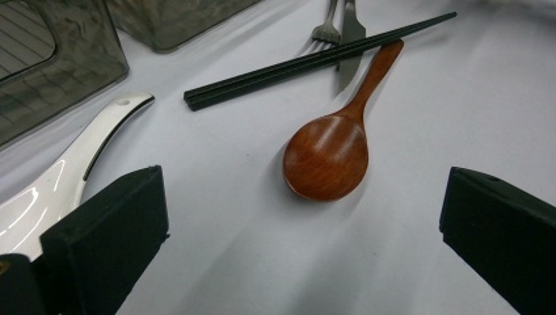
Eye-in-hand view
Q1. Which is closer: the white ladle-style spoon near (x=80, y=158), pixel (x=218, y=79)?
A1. the white ladle-style spoon near (x=80, y=158)

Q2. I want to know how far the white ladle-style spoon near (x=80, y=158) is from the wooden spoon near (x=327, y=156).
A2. ~11.7 cm

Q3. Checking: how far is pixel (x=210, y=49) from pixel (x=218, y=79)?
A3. ~3.5 cm

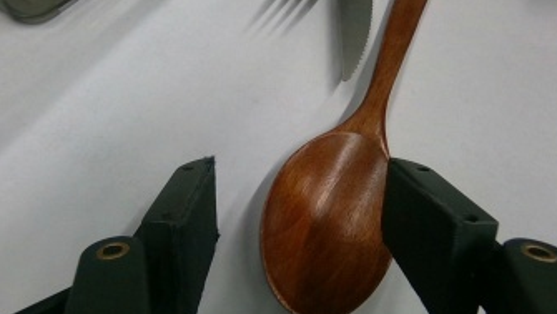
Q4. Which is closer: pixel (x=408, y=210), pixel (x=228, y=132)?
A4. pixel (x=408, y=210)

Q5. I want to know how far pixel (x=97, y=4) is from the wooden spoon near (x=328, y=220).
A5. ~13.7 cm

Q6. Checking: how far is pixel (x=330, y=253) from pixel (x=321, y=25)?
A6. ~11.6 cm

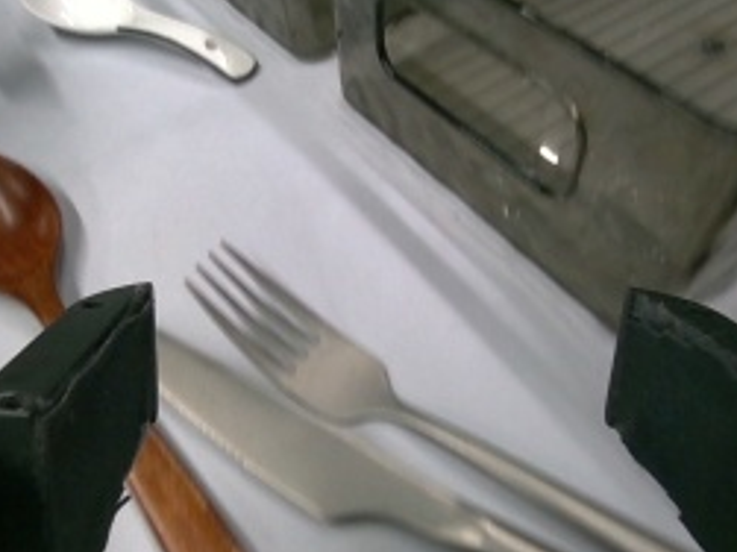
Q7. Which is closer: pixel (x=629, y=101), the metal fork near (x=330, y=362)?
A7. pixel (x=629, y=101)

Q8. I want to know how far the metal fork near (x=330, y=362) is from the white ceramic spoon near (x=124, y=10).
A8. ~21.2 cm

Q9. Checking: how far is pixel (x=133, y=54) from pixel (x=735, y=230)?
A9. ~25.1 cm

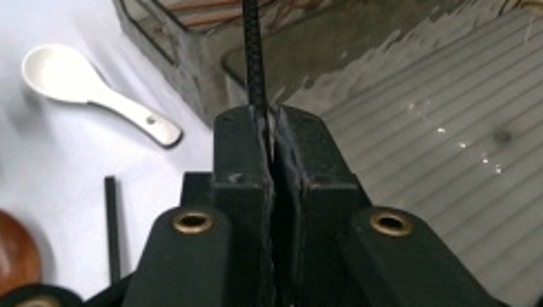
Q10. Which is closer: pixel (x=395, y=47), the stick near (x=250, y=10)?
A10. the stick near (x=250, y=10)

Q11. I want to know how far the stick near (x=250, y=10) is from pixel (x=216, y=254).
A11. ~11.3 cm

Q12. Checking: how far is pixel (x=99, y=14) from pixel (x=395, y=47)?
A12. ~24.6 cm

